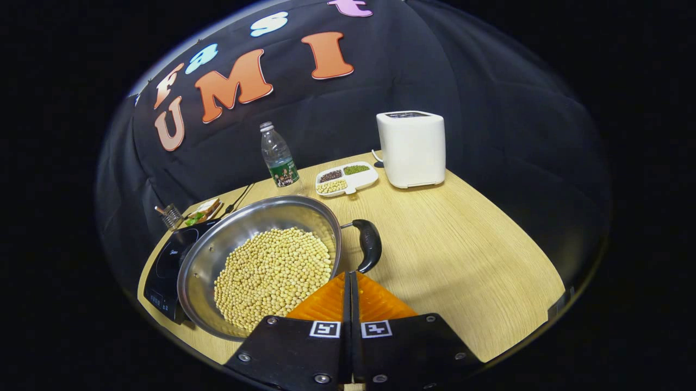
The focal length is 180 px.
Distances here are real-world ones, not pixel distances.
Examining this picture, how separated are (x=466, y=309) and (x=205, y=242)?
0.390m

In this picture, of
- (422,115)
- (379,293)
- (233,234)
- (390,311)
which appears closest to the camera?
(390,311)

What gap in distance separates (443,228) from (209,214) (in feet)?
2.038

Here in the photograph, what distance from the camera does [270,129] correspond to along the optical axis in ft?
0.991

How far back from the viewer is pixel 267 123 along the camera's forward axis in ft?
0.963

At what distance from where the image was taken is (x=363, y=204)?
1.081 ft

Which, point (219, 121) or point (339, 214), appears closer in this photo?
point (339, 214)

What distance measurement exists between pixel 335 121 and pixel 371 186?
1.218 ft

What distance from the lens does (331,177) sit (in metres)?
0.454

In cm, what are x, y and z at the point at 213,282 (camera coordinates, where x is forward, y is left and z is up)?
(18.8, 21.7, -15.2)

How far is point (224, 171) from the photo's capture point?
0.625m

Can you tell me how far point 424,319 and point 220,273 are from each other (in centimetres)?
29.5

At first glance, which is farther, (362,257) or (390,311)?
(362,257)

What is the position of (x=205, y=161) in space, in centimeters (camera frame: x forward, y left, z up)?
(57.1, 63.7, 19.6)

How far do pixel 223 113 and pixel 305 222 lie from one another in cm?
64.4

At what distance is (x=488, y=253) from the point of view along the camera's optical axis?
16.0cm

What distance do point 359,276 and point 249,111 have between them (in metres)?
0.708

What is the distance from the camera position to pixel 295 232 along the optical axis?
0.272 metres

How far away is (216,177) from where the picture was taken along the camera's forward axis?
0.629 m

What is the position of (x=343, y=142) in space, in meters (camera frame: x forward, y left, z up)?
(0.635, 0.015, 0.249)

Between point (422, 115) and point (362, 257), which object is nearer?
point (362, 257)

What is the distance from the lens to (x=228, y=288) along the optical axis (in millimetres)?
180

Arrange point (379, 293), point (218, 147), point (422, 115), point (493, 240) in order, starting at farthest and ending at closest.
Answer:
point (218, 147) > point (422, 115) > point (493, 240) > point (379, 293)
